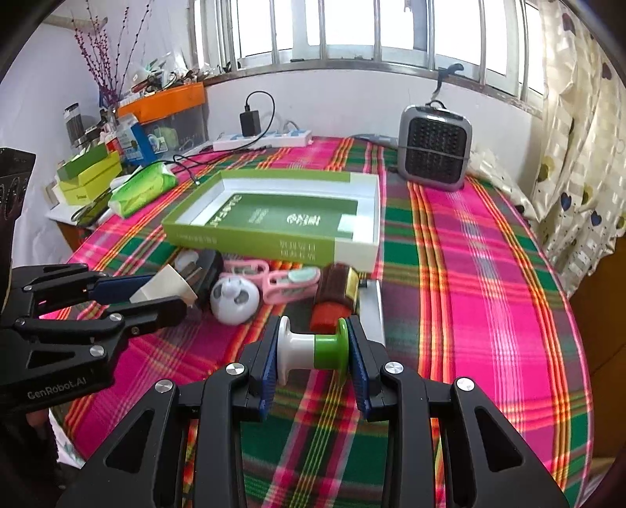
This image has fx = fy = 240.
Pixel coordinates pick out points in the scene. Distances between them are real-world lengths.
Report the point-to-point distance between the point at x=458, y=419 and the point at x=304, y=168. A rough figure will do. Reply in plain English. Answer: Best guess: 408 millimeters.
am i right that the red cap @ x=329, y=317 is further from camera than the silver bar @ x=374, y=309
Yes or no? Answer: No
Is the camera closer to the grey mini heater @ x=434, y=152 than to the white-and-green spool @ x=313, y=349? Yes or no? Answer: No
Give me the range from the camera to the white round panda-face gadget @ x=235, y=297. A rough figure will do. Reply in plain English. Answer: That's 183 millimeters.
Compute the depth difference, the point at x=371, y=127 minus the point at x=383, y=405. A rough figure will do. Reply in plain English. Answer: The point at x=371, y=127 is farther by 483 millimeters.
